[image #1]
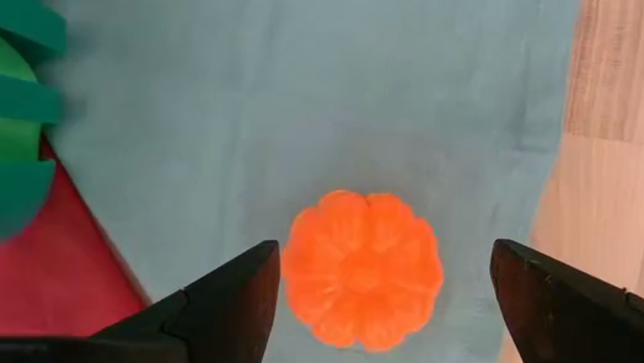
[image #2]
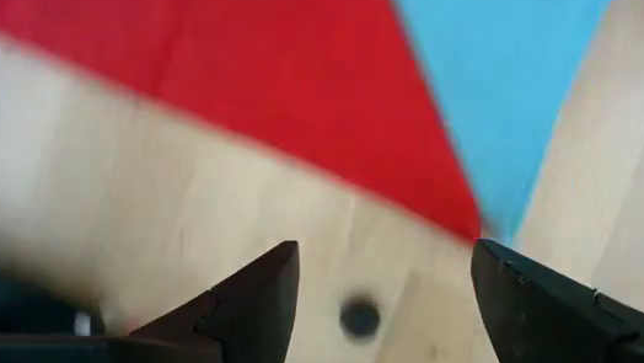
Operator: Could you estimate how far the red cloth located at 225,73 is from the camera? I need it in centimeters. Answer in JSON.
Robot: {"answer_cm": 23.6}
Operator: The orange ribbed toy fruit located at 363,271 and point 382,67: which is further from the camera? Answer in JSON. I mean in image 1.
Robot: {"answer": "point 382,67"}
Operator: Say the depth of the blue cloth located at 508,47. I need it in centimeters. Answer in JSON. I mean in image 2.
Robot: {"answer_cm": 21.7}
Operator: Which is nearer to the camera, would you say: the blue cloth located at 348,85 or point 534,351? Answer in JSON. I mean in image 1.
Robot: {"answer": "point 534,351"}
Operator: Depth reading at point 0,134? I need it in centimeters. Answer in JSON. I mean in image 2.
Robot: {"answer_cm": 25.3}
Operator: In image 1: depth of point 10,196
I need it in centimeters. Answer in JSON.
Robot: {"answer_cm": 13.3}
